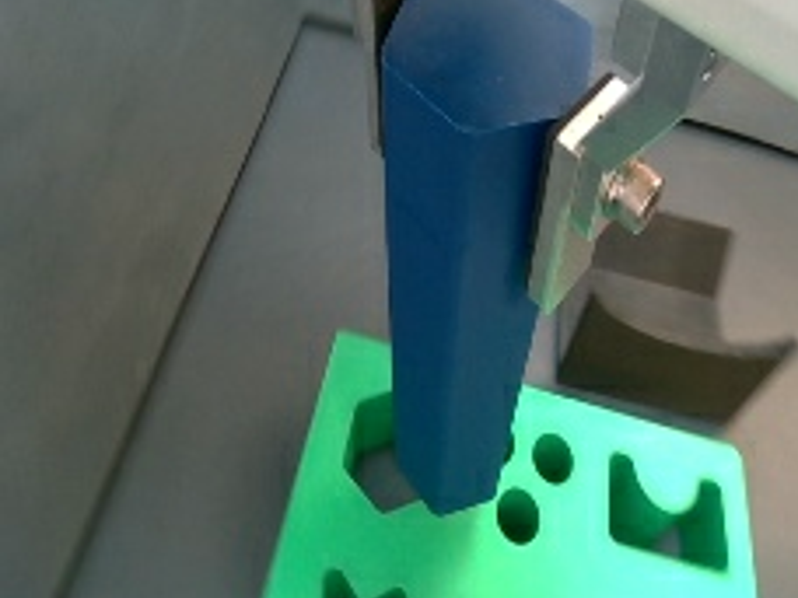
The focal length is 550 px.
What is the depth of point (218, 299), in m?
0.37
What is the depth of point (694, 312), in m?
0.40
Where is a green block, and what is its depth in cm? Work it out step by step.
Location: (610, 557)
Endpoints: (281, 542), (747, 542)
Size in pixels = 747 − 281 = 466 px
Real size ≈ 23.4 cm
Distance = focal length × real size / size in pixels = 550 × 23.4 / 466 = 27.6 cm
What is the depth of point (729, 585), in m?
0.27
